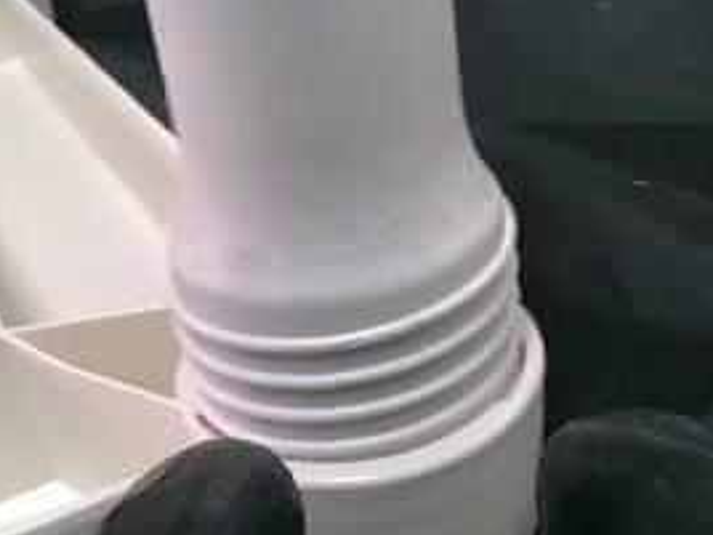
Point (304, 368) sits 13.0 cm from the camera.
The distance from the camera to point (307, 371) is 13.0 cm.
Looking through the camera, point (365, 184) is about 12.7 cm away.
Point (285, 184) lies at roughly 12.6 cm from the camera.
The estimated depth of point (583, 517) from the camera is 8.5 cm.
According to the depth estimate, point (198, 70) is 12.5 cm from the camera.
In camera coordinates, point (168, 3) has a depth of 12.3 cm.
